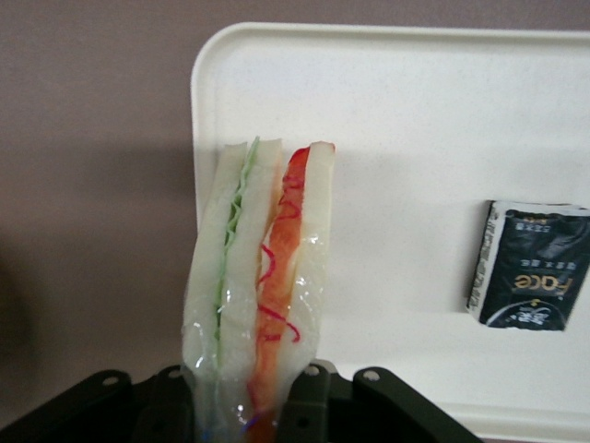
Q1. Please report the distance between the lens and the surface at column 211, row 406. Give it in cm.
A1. Roughly 11.4 cm from the viewpoint.

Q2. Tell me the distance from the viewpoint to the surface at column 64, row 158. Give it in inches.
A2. The camera is 9.2 in from the surface at column 64, row 158.

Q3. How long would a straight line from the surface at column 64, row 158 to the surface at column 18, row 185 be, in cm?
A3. I get 4.1 cm.

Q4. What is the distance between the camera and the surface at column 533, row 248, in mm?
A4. Around 199 mm.

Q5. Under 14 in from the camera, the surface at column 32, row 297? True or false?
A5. True

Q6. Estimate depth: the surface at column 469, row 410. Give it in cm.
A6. 26.9 cm or so.

